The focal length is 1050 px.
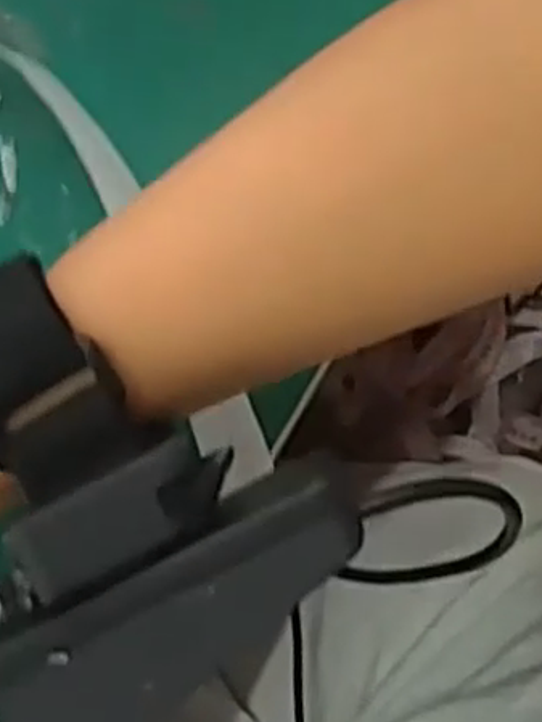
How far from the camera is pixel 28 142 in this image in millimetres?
288

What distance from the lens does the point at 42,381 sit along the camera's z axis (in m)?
0.18

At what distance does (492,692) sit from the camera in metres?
0.40

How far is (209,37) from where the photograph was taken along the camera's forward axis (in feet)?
0.96

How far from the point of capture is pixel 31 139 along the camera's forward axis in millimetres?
288

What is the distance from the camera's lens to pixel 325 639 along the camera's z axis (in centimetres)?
44.7

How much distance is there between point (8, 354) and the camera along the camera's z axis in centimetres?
18.0

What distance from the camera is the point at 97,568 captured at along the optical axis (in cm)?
17.4

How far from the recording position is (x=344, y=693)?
440mm
